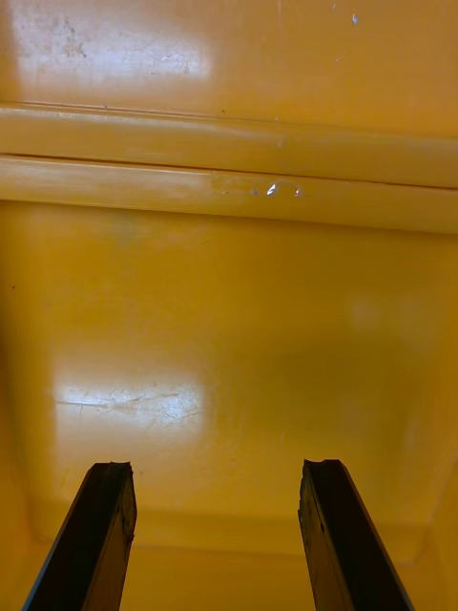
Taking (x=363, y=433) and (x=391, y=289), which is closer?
(x=391, y=289)

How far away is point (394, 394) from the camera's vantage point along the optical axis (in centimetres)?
23.3

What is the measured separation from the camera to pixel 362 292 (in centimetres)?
20.9

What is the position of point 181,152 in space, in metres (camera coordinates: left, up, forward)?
(0.013, 0.048, 0.126)

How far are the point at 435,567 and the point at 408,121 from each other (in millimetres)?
302

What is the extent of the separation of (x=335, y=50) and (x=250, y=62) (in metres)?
0.039

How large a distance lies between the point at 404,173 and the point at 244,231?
88 millimetres

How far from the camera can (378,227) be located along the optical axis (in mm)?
134

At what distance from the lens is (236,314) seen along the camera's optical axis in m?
0.216

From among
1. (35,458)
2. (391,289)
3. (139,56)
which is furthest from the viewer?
(35,458)

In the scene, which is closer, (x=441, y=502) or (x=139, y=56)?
(x=139, y=56)

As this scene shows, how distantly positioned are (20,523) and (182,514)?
118mm

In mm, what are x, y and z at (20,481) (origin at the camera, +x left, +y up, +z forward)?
(140, -130, 261)

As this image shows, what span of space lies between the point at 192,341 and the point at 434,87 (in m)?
0.177

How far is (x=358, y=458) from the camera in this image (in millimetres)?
252

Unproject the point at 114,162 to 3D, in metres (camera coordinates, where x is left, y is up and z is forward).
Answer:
(0.036, 0.046, 0.128)

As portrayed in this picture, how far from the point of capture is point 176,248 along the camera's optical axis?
0.202 meters

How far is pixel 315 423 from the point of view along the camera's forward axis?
24.1cm

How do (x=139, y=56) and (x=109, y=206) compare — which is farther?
(x=139, y=56)

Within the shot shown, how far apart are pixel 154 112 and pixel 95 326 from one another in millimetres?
121

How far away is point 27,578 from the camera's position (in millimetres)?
266

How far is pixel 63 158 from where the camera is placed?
0.419 feet

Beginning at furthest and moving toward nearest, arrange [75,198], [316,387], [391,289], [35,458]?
[35,458], [316,387], [391,289], [75,198]
